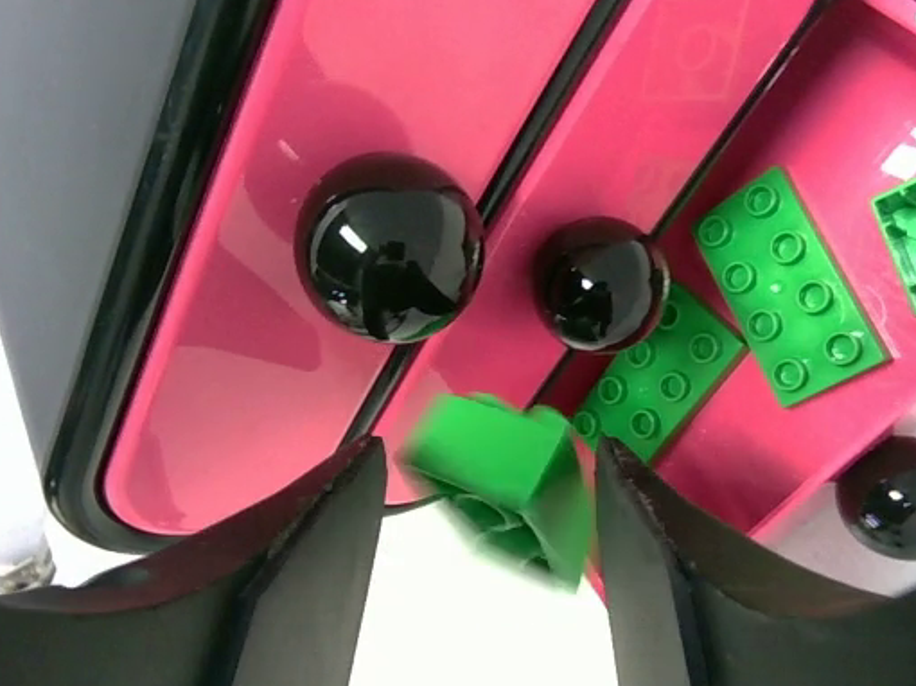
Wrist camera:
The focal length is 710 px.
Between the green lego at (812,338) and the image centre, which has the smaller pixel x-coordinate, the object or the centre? the centre
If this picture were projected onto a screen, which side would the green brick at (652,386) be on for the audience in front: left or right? right
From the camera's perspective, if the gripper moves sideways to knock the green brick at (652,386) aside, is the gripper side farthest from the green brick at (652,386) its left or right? left
